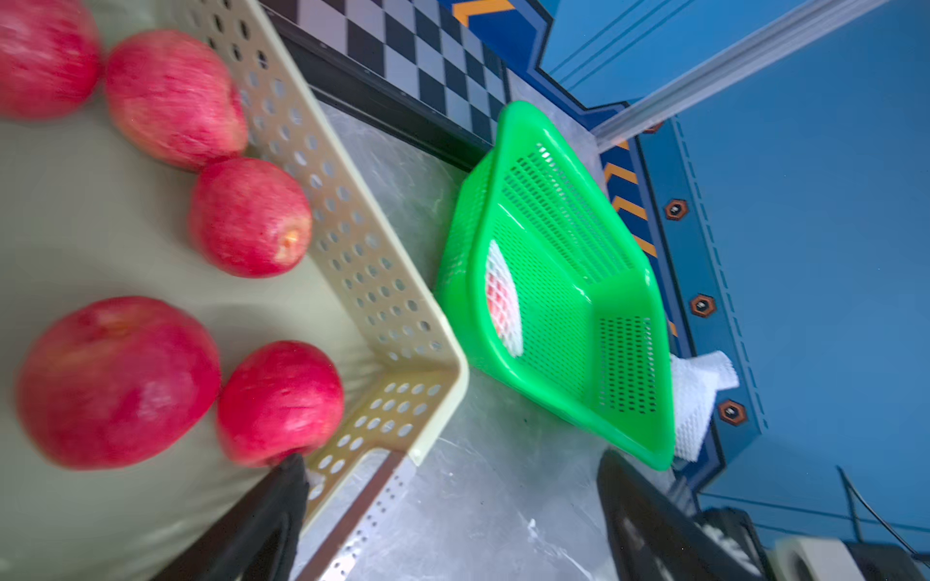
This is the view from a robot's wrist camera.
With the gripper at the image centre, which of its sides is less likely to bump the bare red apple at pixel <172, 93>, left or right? Right.
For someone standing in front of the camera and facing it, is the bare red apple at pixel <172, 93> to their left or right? Right.
